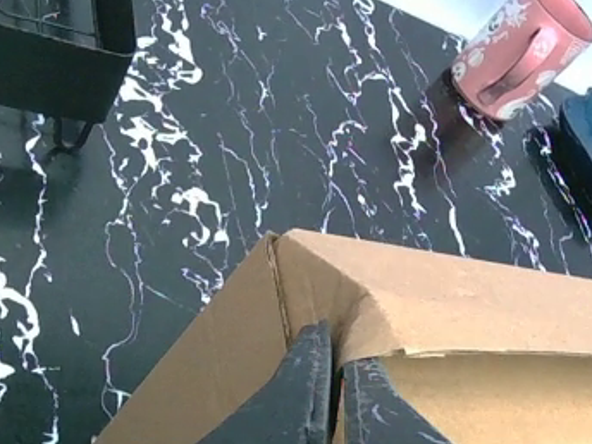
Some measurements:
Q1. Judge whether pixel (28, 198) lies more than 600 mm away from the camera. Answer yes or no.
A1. no

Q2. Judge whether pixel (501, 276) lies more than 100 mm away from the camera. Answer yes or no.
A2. yes

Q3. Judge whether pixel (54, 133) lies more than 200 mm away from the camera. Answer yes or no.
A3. yes

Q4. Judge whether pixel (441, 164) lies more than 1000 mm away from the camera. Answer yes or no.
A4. no

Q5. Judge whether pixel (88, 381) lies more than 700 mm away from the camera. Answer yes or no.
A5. no

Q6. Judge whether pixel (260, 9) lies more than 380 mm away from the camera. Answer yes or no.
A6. yes

